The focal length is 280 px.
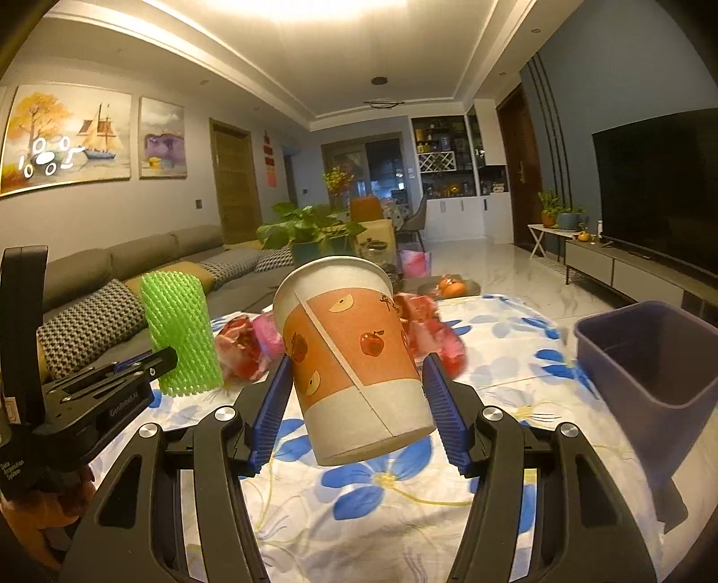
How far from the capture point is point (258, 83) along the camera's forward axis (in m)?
2.53

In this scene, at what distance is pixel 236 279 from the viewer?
2027 millimetres

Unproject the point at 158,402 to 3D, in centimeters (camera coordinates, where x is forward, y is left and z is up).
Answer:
(29.3, 28.1, -15.2)

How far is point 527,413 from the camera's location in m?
0.20

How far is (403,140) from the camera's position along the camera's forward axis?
451.6cm

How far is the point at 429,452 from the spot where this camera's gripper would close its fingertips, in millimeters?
137

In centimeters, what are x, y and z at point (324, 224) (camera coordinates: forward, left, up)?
(68.9, 8.6, 17.7)

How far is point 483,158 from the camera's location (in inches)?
156.71

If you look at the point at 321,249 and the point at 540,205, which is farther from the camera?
the point at 540,205

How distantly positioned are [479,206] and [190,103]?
15.172 feet

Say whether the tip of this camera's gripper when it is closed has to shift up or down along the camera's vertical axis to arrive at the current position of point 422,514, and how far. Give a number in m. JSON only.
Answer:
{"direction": "down", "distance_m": 0.121}

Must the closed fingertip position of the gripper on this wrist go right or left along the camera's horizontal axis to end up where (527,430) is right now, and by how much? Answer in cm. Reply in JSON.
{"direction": "right", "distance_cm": 5.1}

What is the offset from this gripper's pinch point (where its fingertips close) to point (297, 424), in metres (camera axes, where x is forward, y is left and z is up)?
(0.142, 0.067, -0.104)

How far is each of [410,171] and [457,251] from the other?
193.7 centimetres

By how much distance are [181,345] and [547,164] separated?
3558 mm

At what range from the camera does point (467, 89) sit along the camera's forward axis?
3.25 m

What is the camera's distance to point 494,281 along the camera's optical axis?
2357 millimetres

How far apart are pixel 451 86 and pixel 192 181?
3965mm

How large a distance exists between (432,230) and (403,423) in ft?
16.61

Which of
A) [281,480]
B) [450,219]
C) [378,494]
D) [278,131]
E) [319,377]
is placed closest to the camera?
[319,377]

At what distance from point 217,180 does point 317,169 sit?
106.48 inches

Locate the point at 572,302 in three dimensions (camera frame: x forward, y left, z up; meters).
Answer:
(1.588, -1.562, -0.057)

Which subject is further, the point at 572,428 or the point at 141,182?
the point at 141,182

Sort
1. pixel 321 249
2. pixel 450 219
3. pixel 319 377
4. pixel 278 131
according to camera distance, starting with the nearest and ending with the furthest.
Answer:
pixel 319 377
pixel 321 249
pixel 278 131
pixel 450 219

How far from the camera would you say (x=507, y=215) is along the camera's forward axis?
3.96 m

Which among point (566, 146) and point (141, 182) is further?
point (566, 146)

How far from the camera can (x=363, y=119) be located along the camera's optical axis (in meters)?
4.34
